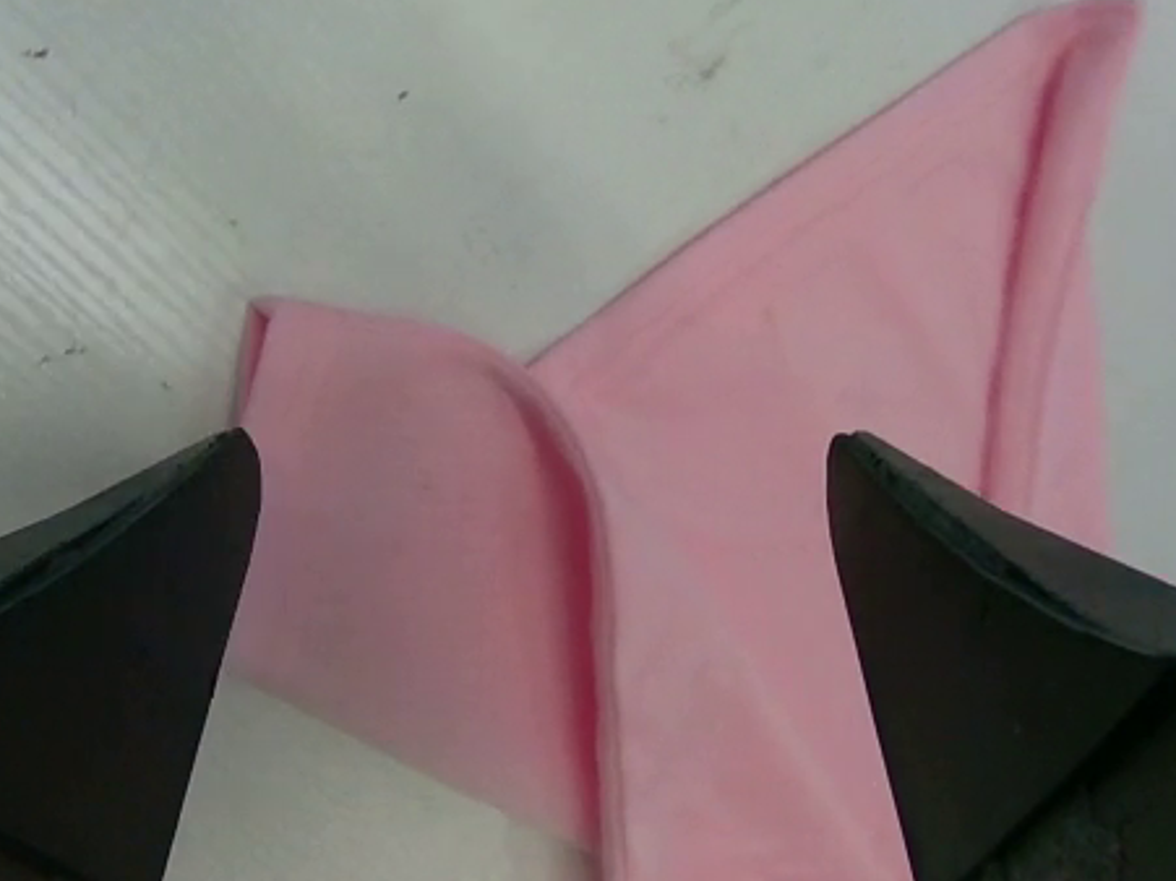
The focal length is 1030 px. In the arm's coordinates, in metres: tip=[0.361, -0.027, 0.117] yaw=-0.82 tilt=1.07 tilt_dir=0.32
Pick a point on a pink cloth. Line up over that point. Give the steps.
Pink cloth: pixel (546, 577)
Going straight down, the gripper lands at: (300, 424)
Error right in the image: about 0.066 m
Error up in the image: about -0.041 m
Image right, in the arm's axes = (cos(yaw), sin(yaw)) = (cos(-0.82), sin(-0.82)) = (0.682, -0.731)
Image up, in the arm's axes = (-sin(yaw), cos(yaw)) = (0.731, 0.682)
Move = error right * image right + error up * image up = 0.066 * (0.682, -0.731) + (-0.041) * (0.731, 0.682) = (0.015, -0.076) m
Target = tip + move = (0.361, -0.027) + (0.015, -0.076) = (0.376, -0.103) m
Distance to move = sqrt(0.015^2 + (-0.076)^2) = 0.077 m
Lined up before the move (within 0.02 m)? 0.077 >= 0.02, so no
